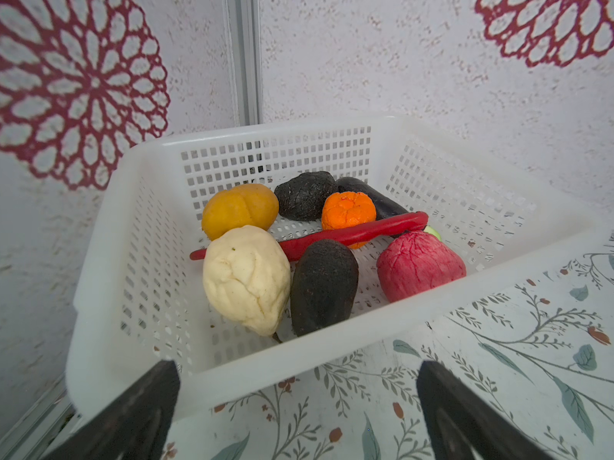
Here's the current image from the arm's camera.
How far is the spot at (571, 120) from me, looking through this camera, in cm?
The depth of the spot at (571, 120) is 34.8 centimetres.
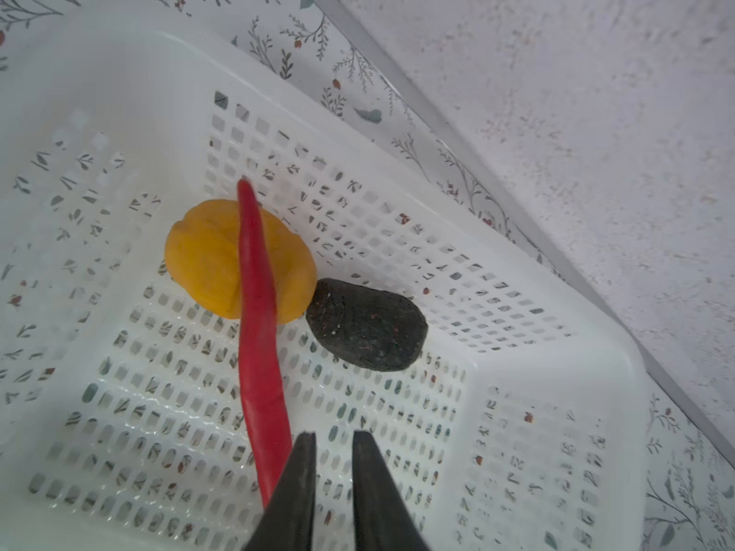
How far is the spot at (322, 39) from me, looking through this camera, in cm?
The depth of the spot at (322, 39) is 27.3 centimetres.
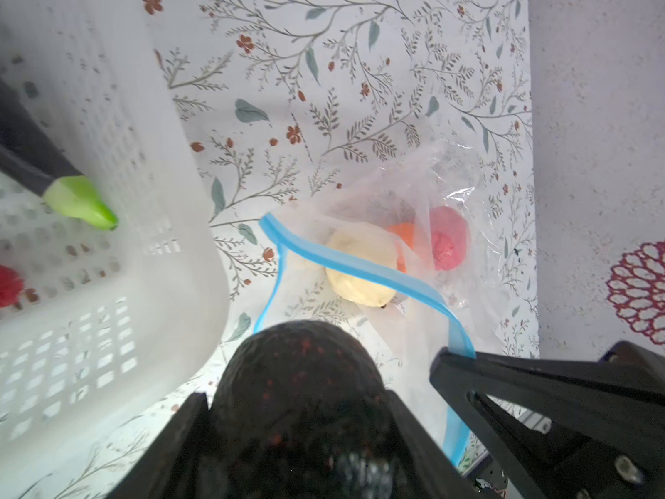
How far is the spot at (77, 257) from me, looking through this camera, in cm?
The depth of the spot at (77, 257) is 16.6 centimetres.
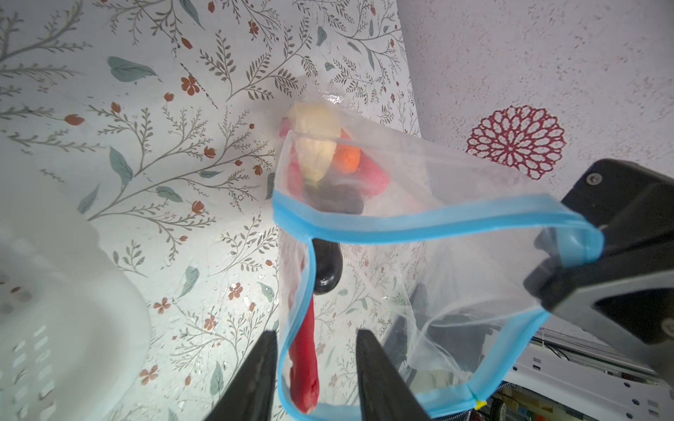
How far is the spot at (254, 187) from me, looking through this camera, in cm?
The depth of the spot at (254, 187) is 27.5 centimetres.
